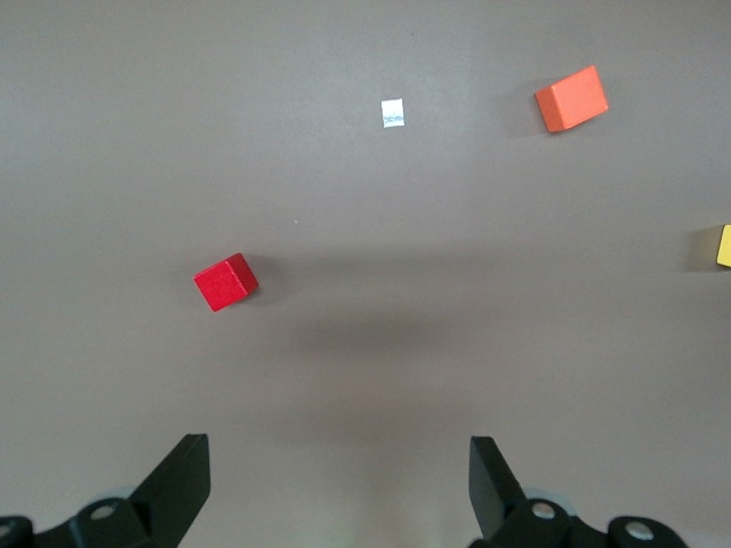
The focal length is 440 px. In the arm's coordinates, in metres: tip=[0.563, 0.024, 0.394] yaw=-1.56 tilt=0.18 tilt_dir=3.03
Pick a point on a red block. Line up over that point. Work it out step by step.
Red block: at (224, 282)
Where the gripper would land: (367, 244)
Offset right in the picture ≈ -0.166 m
Offset up in the picture ≈ -0.032 m
Picture right, in the arm's axes = (cos(yaw), sin(yaw)) = (cos(-1.56), sin(-1.56)) = (0.011, -1.000)
Picture up, in the arm's axes = (-sin(yaw), cos(yaw)) = (1.000, 0.011)
Move = offset right × picture right + offset up × picture up = -0.166 × (0.011, -1.000) + (-0.032) × (1.000, 0.011) = (-0.034, 0.166) m
Goal = tip + move = (0.563, 0.024) + (-0.034, 0.166) = (0.529, 0.190) m
Length of the move = √((-0.034)² + 0.166²) = 0.169 m
Lined up already (within 0.02 m)? 0.169 ≥ 0.02, so no
